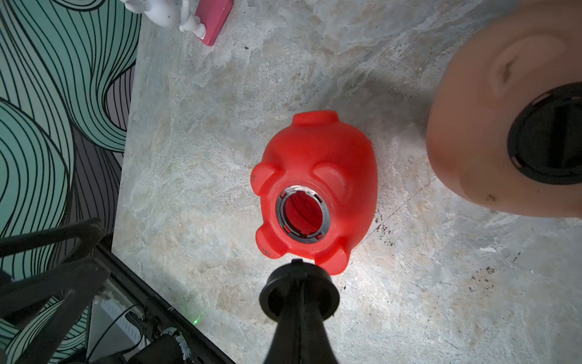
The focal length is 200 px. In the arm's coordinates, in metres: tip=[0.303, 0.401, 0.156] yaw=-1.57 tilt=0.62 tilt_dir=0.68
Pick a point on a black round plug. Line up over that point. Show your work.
Black round plug: at (273, 296)
Going straight down, the gripper lands at: (329, 256)
Error right in the picture ≈ -0.008 m
Error up in the picture ≈ 0.002 m
Picture right, in the arm's axes = (cos(yaw), sin(yaw)) = (cos(-1.57), sin(-1.57)) = (0.001, -1.000)
Picture up, in the arm's axes = (-sin(yaw), cos(yaw)) = (1.000, 0.001)
Move = error right * picture right + error up * picture up = -0.008 * (0.001, -1.000) + 0.002 * (1.000, 0.001) = (0.002, 0.008) m
Goal = tip + move = (0.303, 0.401) + (0.002, 0.008) = (0.305, 0.409) m
Distance to move = sqrt(0.002^2 + 0.008^2) = 0.008 m
Lined up before the move (within 0.02 m)? 0.008 < 0.02, so yes
